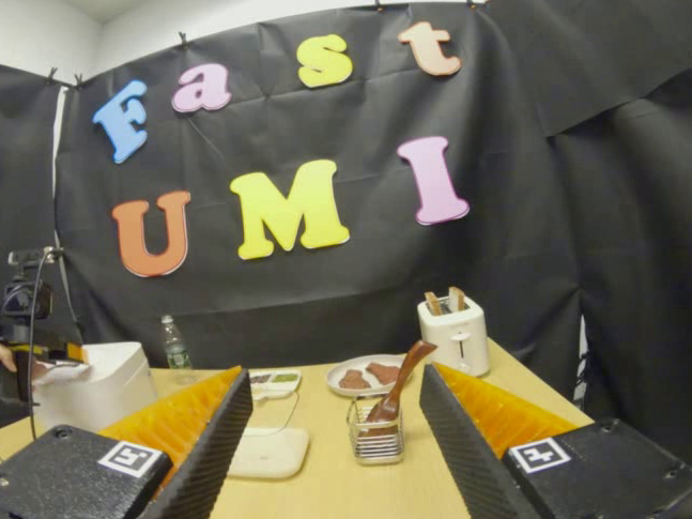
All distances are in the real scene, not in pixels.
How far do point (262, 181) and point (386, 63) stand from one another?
665 millimetres

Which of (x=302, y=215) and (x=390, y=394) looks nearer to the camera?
(x=390, y=394)

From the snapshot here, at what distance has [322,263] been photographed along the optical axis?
3.447ft

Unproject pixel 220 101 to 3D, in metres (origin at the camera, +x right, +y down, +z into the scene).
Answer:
(-0.451, -0.646, 1.061)

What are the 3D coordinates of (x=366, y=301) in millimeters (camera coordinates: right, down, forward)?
(62, 144, 1031)

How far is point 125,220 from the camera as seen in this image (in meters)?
1.05

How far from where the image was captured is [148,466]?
6.6 centimetres

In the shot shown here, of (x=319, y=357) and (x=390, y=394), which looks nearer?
(x=390, y=394)

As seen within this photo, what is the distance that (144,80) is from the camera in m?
1.06

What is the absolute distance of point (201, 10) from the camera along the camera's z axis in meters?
1.38

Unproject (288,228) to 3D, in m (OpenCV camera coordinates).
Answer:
(-0.181, -0.109, 1.065)

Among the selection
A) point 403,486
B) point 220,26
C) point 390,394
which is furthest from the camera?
point 220,26

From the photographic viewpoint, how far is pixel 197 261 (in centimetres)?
105.6

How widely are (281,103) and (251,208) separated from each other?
1.439 feet

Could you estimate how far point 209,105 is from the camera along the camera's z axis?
3.485ft

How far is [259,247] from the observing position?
1.06 meters

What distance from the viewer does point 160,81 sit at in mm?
1064

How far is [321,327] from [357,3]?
1.50m

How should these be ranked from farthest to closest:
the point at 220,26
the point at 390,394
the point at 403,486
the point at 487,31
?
the point at 220,26
the point at 487,31
the point at 390,394
the point at 403,486

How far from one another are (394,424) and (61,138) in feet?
5.56

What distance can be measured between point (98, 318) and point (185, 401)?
4.195 feet

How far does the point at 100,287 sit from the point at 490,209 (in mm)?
1404

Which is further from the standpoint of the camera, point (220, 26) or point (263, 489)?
point (220, 26)
